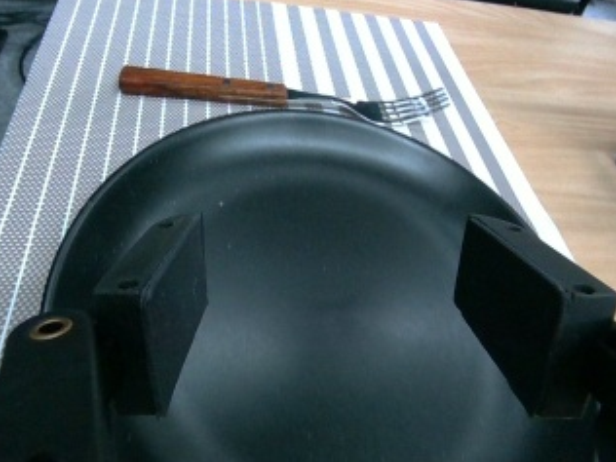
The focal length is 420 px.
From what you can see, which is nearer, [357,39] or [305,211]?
[305,211]

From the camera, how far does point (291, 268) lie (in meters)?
0.189

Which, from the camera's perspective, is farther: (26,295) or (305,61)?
(305,61)

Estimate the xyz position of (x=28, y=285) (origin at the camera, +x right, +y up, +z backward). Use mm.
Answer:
(-114, -22, -168)

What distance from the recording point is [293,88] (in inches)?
10.98

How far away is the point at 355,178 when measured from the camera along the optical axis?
22.8 cm

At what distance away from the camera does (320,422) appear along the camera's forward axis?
0.155 meters

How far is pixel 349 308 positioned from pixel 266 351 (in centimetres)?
4.2

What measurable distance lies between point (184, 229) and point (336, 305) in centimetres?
10.6

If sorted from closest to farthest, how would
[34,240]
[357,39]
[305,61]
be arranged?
1. [34,240]
2. [305,61]
3. [357,39]

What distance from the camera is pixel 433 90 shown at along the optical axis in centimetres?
31.3

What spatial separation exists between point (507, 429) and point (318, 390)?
7.4 cm

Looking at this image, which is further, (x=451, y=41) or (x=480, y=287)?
(x=451, y=41)

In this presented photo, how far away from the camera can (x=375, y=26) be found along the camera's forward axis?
0.352 m

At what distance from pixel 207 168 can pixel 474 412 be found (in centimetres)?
15.7

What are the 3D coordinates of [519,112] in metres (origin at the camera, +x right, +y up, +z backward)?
(0.159, 0.089, -0.321)

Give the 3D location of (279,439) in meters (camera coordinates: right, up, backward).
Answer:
(-0.010, -0.073, -0.148)

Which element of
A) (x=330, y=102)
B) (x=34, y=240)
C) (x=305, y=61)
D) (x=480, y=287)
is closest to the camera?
(x=480, y=287)

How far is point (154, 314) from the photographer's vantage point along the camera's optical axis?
7.1 cm

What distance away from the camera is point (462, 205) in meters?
0.222

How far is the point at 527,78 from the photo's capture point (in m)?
0.353

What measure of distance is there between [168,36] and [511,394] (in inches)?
11.43

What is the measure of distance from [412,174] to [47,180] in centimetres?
18.4
